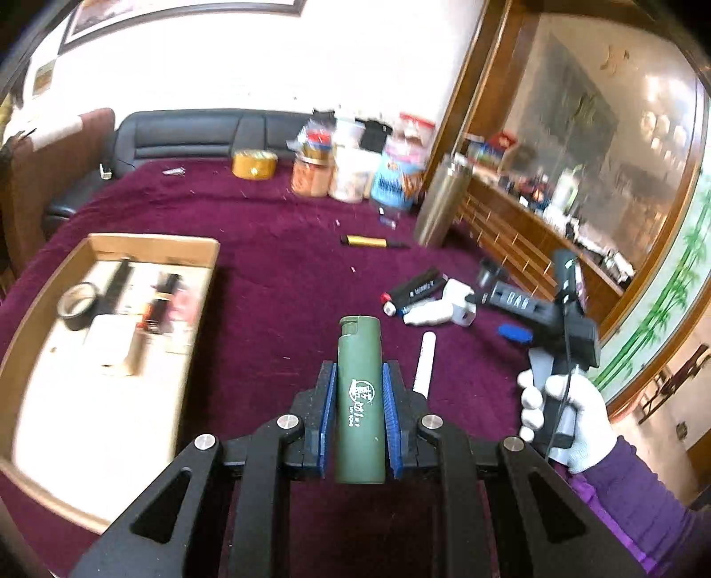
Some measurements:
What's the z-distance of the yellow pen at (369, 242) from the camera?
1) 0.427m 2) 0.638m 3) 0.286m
1) 0.427m
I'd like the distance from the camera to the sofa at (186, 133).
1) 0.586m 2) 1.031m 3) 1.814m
2) 1.031m
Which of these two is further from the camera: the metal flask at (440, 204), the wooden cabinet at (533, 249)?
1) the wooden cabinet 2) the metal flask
1) the wooden cabinet
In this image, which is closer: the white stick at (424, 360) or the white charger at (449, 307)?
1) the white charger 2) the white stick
2) the white stick
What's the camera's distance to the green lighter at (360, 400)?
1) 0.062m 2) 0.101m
2) 0.101m
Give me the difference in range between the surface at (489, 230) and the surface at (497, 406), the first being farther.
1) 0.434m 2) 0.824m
2) 0.824m
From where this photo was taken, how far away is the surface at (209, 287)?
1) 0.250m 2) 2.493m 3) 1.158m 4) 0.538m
1) 0.250m
